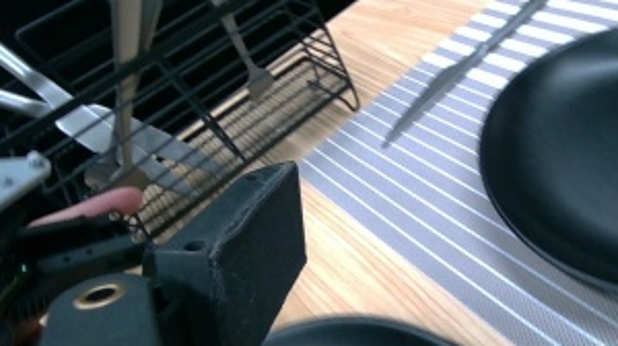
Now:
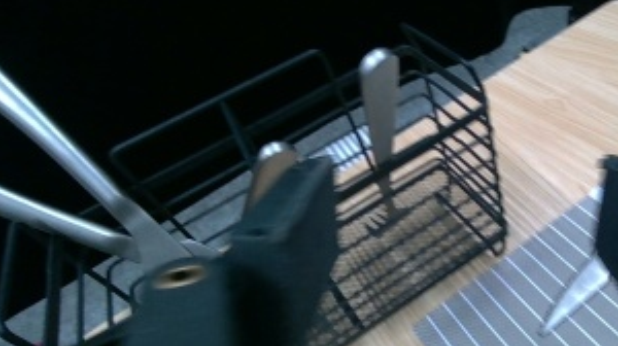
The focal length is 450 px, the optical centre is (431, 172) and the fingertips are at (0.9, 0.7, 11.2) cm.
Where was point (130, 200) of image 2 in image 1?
[41, 75]
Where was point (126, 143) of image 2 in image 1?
[27, 26]
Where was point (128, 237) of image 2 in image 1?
[43, 103]
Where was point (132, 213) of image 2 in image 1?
[43, 84]
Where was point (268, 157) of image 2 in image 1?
out of view
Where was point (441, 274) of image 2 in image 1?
[300, 121]
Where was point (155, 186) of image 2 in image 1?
[60, 66]
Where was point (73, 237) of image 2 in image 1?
out of view
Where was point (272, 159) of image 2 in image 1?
out of view
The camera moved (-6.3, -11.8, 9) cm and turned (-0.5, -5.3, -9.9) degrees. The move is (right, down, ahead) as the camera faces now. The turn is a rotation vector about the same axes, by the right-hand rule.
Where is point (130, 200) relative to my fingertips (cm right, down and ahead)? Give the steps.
In image 1: (41, 75)
Lens distortion: small
Corrected for the turn = (41, 75) rotated by (0.5, 5.3, 9.9) degrees = (128, 20)
Parallax in y = 20 - 200 = -180 px
Pixels from centre = 20 - 172 = -152 px
Depth = (focal length * move down - pixels from centre * move ahead) / parallax = (450 * (-11.8) - (-152) * 9) / (-180) = (-5310 - (-1368)) / (-180) = -3942 / (-180) = 21.9 cm
Right of the camera ≈ -14.8 cm
Down from the camera ≈ 1.4 cm
Offset = (right, down, depth) - fingertips = (-14.8, 1.4, 21.9) - (0.9, 0.7, 11.2) = (-15.7, 0.7, 10.7) cm
Between the fingers? no
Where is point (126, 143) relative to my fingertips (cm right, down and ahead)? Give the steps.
In image 1: (27, 26)
Lens distortion: small
Corrected for the turn = (27, 26) rotated by (0.5, 5.3, 9.9) degrees = (124, -27)
Parallax in y = -27 - 143 = -170 px
Pixels from centre = -27 - 172 = -199 px
Depth = (focal length * move down - pixels from centre * move ahead) / parallax = (450 * (-11.8) - (-199) * 9) / (-170) = (-5310 - (-1791)) / (-170) = -3519 / (-170) = 20.7 cm
Right of the camera ≈ -14.2 cm
Down from the camera ≈ -1.4 cm
Offset = (right, down, depth) - fingertips = (-14.2, -1.4, 20.7) - (0.9, 0.7, 11.2) = (-15.1, -2.1, 9.5) cm
Between the fingers? no
